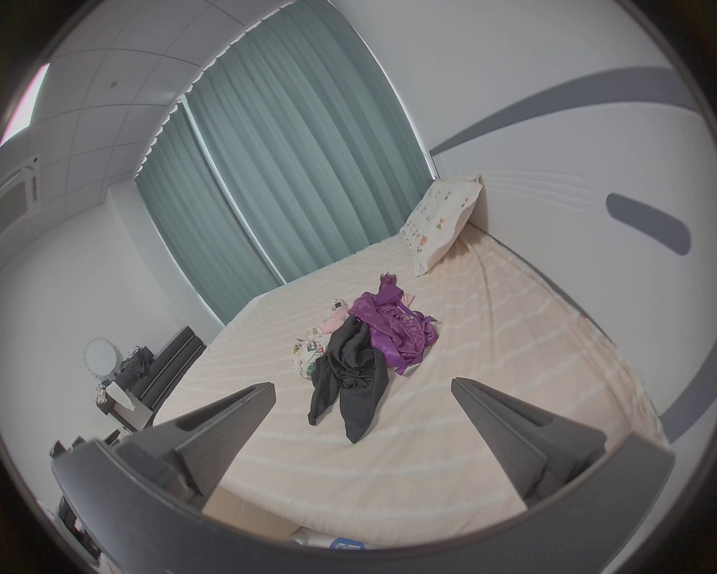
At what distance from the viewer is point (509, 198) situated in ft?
1.450

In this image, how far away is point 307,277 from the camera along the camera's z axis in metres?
1.522

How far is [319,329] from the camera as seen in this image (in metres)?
0.656

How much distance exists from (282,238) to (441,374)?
1.886 m

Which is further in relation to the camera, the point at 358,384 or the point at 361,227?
the point at 361,227

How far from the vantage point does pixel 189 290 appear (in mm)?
2317

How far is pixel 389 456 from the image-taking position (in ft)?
0.927

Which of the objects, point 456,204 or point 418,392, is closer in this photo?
point 418,392

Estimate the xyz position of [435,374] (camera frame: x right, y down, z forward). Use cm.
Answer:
(16.9, 18.9, 38.4)

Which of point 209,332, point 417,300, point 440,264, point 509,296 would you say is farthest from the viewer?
point 209,332

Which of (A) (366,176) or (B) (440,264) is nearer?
(B) (440,264)

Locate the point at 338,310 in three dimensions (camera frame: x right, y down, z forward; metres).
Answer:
(-0.068, 0.080, 0.668)

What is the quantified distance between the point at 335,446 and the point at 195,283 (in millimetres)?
3127

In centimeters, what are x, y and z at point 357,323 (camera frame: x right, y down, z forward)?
(-0.2, 9.9, 52.6)

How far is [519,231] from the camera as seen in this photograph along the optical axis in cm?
45.9

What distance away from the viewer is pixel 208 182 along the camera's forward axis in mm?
1598

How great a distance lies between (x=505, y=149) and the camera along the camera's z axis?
1.167 ft

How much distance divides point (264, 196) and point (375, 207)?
106.2cm

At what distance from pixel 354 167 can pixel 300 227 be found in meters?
0.741

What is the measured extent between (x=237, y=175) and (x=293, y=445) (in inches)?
84.70

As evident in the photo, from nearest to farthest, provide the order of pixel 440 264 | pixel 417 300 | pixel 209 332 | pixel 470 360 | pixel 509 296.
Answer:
pixel 470 360 < pixel 509 296 < pixel 417 300 < pixel 440 264 < pixel 209 332

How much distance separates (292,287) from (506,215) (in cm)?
144.8

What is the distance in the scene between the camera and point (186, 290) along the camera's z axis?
2.271m
